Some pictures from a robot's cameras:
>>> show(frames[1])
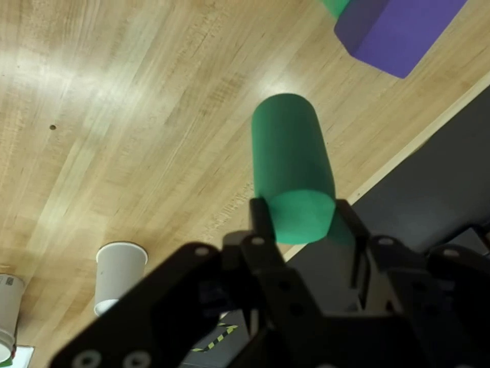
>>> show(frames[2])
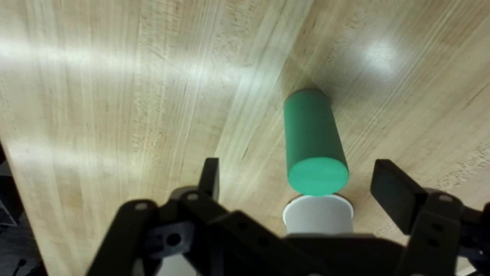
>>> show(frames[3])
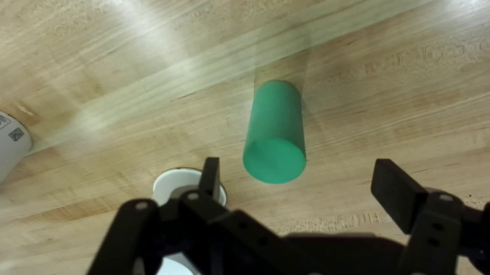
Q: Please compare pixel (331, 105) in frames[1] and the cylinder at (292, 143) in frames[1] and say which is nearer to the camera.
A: Closer: the cylinder at (292, 143) in frames[1]
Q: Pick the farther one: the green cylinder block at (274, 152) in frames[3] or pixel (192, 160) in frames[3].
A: Pixel (192, 160) in frames[3], by depth.
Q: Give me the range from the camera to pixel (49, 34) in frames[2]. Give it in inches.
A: I'd estimate 8 inches.
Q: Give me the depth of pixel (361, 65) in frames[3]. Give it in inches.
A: I'd say 8 inches.
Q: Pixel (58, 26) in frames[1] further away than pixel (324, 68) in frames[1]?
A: No
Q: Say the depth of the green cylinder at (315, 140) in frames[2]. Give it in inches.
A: The camera is 7 inches from the green cylinder at (315, 140) in frames[2].
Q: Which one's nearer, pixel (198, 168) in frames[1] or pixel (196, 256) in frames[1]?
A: Pixel (196, 256) in frames[1].
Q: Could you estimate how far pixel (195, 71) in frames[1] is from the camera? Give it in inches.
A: Its depth is about 16 inches.
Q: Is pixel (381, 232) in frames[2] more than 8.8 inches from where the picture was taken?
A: Yes
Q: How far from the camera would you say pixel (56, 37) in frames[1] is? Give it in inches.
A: Around 14 inches.
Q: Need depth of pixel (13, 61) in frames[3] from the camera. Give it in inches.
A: Maybe 10 inches.
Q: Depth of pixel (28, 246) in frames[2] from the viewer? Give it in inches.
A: Roughly 92 inches.
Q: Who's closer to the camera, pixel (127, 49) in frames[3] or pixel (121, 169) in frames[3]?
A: Pixel (127, 49) in frames[3] is closest.
